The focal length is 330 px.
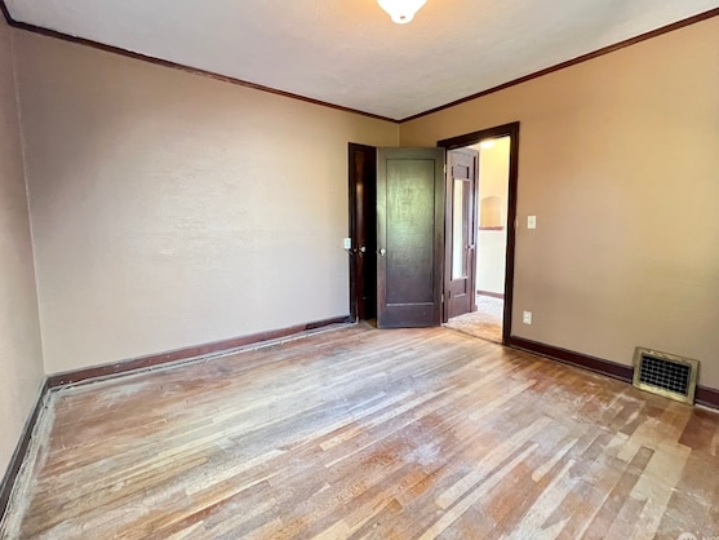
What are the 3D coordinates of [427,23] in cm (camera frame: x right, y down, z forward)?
(47, -170, 219)

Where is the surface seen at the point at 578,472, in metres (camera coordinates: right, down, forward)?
(1.12, 1.02, 1.69)

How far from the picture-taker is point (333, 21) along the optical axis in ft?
7.12

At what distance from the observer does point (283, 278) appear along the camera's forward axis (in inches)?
145

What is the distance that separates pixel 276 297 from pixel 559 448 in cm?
278

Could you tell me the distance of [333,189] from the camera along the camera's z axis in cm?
395

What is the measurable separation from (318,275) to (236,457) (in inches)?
91.3

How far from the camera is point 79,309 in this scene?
2633 mm

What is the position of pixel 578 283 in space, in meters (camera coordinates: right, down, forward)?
(1.93, 0.11, 2.85)

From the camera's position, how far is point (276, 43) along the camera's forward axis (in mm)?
2446

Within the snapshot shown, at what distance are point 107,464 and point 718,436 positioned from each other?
11.4 feet

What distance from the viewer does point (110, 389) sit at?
2.60 m

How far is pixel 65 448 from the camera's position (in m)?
1.94

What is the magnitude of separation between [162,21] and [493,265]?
17.6 feet

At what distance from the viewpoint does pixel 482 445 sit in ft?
6.25

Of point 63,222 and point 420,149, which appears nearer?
point 63,222

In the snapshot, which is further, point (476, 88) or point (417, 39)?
point (476, 88)

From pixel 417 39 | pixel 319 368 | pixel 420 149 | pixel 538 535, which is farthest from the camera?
pixel 420 149

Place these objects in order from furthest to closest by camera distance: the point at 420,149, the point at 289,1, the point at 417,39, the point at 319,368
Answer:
the point at 420,149 > the point at 319,368 > the point at 417,39 > the point at 289,1

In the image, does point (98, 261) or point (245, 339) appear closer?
point (98, 261)

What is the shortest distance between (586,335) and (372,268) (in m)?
2.50

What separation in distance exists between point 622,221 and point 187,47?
3.70 m

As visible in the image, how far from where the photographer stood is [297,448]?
1.90m
